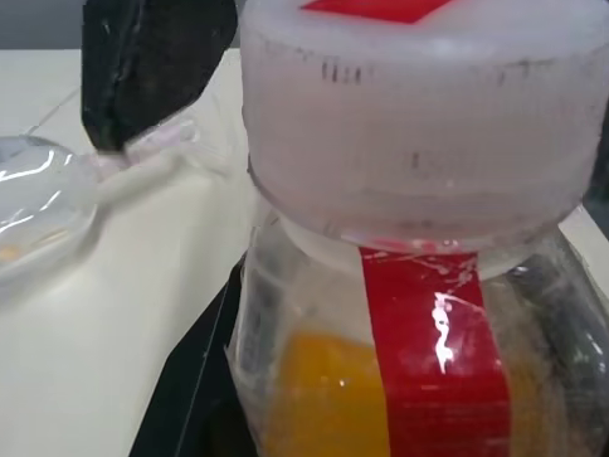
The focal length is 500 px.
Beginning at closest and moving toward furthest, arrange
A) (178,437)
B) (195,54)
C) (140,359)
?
1. (178,437)
2. (195,54)
3. (140,359)

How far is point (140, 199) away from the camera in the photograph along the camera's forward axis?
1.021 ft

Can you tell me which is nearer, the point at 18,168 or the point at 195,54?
the point at 195,54

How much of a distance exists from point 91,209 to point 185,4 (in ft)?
0.674

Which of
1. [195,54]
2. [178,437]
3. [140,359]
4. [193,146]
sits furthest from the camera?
[193,146]

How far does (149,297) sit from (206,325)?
18.4 cm

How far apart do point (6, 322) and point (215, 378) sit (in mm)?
213

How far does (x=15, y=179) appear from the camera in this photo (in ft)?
0.768

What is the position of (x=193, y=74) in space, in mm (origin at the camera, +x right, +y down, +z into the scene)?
(-18, -25, 81)

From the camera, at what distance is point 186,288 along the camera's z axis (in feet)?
0.811

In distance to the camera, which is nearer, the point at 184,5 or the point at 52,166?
the point at 184,5

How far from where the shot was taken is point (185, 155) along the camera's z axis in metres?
0.352

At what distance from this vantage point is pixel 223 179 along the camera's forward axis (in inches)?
12.87

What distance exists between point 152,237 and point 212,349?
225 millimetres

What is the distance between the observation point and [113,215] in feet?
0.980

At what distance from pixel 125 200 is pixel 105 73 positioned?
25.9cm

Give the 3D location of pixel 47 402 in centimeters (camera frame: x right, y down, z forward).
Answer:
(-9.9, 6.7, 20.1)

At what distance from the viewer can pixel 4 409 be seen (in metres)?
0.200

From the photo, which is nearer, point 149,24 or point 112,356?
point 149,24

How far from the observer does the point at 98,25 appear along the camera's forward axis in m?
0.066

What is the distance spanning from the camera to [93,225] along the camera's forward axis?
0.957 ft

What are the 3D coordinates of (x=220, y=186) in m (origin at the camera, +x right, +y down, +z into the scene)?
(-0.052, -0.026, 0.320)

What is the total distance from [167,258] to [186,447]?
0.217 metres
